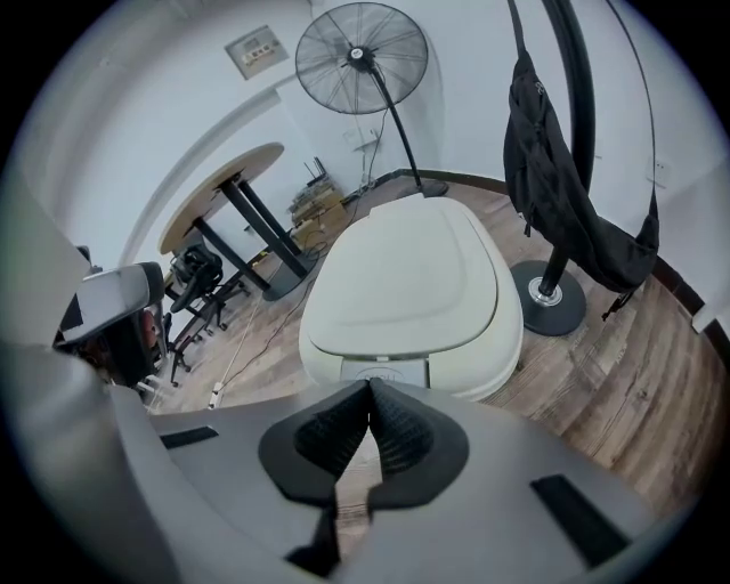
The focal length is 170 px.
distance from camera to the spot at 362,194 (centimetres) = 203
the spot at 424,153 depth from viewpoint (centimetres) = 130
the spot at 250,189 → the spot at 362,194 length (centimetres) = 134
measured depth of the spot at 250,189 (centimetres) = 112
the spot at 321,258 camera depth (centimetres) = 134
